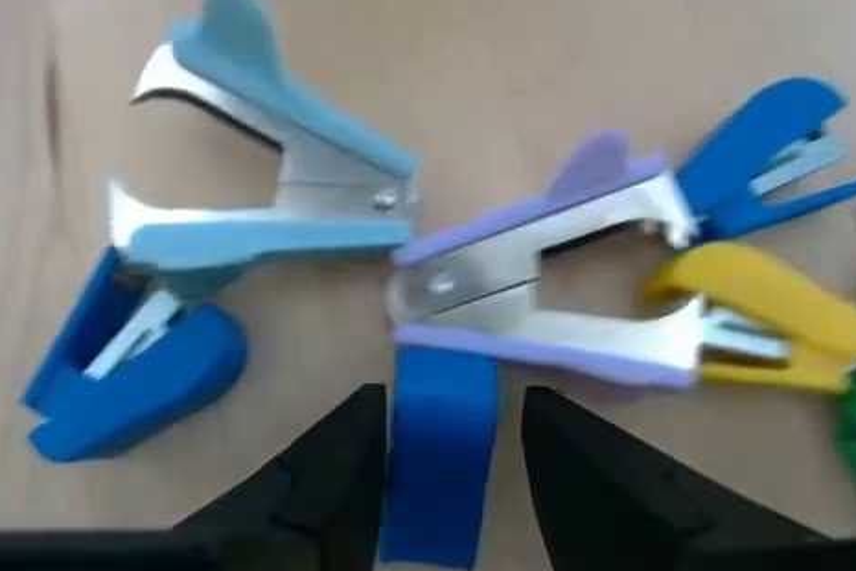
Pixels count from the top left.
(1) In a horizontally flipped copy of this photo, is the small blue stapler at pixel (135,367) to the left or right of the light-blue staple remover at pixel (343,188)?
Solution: right
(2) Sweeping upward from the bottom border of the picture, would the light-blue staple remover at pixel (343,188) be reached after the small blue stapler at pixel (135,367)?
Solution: yes
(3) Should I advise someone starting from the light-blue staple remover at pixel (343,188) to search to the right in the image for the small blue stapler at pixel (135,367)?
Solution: no
